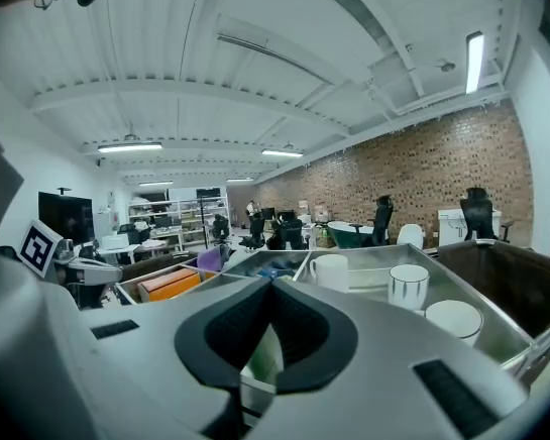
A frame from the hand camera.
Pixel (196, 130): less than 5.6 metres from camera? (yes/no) Yes.
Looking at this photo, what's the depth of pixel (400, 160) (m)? 2.310 metres.
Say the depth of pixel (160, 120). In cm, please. 184.1 centimetres.
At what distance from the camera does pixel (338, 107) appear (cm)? 219.7 centimetres.
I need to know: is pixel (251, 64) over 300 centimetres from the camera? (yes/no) No.
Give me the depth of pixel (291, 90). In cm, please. 173.9 centimetres.
